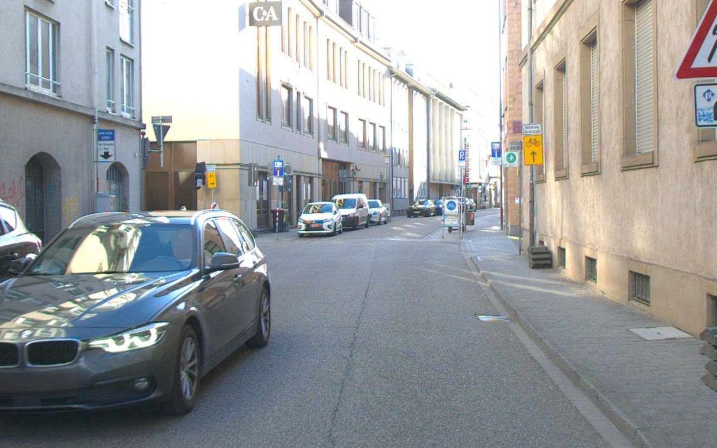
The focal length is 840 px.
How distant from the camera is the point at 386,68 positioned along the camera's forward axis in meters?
68.3

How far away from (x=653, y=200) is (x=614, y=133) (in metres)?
2.09

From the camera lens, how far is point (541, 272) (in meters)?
16.9

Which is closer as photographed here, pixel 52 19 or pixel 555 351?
pixel 555 351

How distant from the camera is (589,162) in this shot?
1430 centimetres

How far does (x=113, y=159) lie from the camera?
1968cm

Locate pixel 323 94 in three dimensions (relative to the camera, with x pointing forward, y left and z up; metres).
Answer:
(51.24, 2.14, 7.54)

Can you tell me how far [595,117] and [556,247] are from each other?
12.7 ft

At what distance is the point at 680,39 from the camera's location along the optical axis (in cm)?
918

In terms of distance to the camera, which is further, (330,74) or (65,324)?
(330,74)

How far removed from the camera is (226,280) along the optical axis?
7660 mm

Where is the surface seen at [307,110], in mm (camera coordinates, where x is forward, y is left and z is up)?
(48661, 2933, 6284)

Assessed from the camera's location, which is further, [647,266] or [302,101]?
[302,101]

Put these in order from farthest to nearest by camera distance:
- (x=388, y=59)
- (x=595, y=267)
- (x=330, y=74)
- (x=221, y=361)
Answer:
(x=388, y=59), (x=330, y=74), (x=595, y=267), (x=221, y=361)

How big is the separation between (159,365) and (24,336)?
3.09ft

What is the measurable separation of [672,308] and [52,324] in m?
6.87

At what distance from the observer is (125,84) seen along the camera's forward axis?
22829 millimetres

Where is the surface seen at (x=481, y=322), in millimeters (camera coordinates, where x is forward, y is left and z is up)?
(10948, -1611, -1236)

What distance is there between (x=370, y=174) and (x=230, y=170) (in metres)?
28.6

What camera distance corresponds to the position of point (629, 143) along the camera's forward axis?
37.6 feet

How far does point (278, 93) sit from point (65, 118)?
2300cm

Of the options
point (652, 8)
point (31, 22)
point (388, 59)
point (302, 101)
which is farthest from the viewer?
point (388, 59)

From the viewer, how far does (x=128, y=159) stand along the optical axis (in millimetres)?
22819
